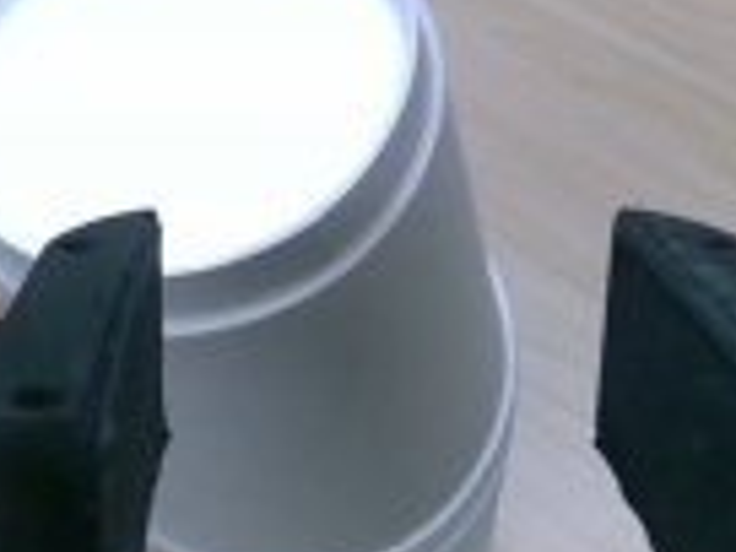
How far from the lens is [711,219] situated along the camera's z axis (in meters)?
0.523

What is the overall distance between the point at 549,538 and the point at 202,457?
11.92 inches

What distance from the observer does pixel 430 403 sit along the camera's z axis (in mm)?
207

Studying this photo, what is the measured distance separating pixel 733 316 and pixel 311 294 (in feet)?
0.276

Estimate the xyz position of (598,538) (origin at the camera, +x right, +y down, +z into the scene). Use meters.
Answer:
(0.089, 0.102, 0.472)

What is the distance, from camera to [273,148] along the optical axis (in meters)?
0.159

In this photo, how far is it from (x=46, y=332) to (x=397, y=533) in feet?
0.551

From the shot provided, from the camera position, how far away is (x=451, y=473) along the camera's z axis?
233 mm

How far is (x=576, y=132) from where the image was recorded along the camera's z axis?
54.4cm

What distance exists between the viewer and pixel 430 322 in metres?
0.189

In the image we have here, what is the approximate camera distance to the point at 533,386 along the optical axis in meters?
0.498

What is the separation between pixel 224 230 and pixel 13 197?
31 mm

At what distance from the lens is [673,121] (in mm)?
544

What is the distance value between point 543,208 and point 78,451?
47.1 cm

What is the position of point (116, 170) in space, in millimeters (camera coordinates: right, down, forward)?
(-35, -15, 161)

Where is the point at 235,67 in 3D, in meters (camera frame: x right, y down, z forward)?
(-0.019, -0.030, 0.165)

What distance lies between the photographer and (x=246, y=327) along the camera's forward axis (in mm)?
163
